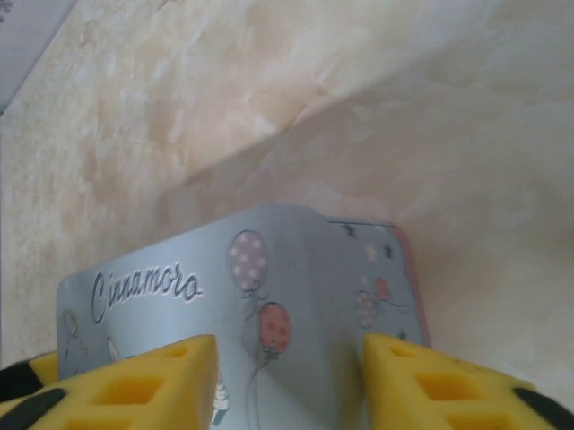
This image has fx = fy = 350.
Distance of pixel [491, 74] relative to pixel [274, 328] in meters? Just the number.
0.120
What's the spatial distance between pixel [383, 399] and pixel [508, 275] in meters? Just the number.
0.075
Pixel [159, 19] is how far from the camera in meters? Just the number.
0.281
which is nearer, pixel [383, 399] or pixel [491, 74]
pixel [383, 399]
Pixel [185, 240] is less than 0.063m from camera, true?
No.
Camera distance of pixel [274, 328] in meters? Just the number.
0.091
